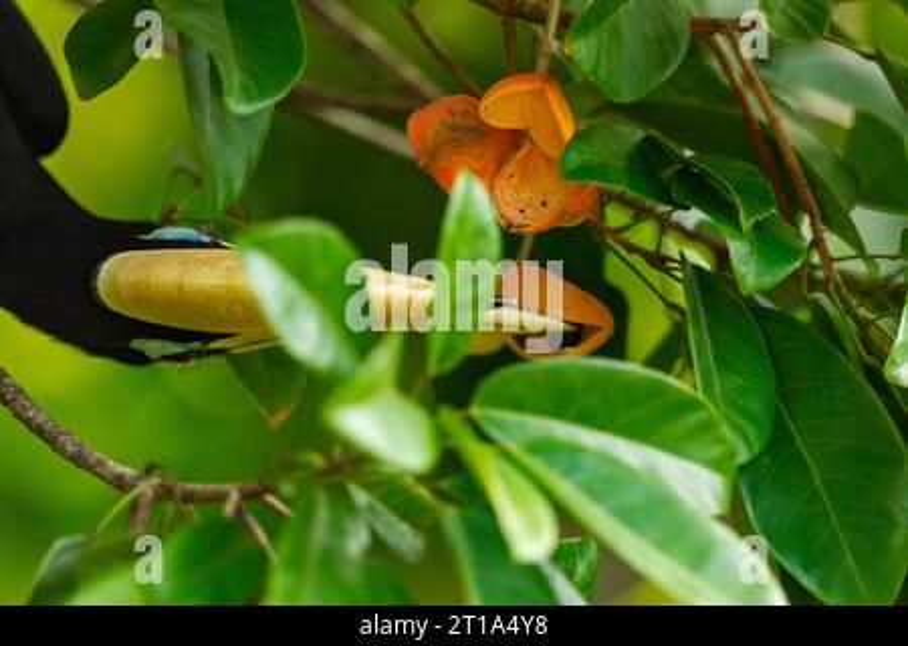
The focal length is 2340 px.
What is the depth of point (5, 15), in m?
0.904
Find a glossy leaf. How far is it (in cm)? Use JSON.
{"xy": [628, 469], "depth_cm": 59.8}
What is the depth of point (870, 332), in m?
0.783
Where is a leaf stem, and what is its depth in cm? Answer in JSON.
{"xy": [789, 162], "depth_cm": 79.4}
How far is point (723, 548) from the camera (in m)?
0.588
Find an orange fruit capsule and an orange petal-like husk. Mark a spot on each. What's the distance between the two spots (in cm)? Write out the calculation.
Orange fruit capsule: pixel (555, 307), depth: about 73.7 cm
Orange petal-like husk: pixel (459, 142), depth: about 76.3 cm
Difference across the image: about 6.2 cm
Depth difference = 76.3 - 73.7 = 2.6 cm
Distance = sqrt(difference across the image^2 + depth difference^2) = sqrt(6.2^2 + 2.6^2) = 6.7 cm
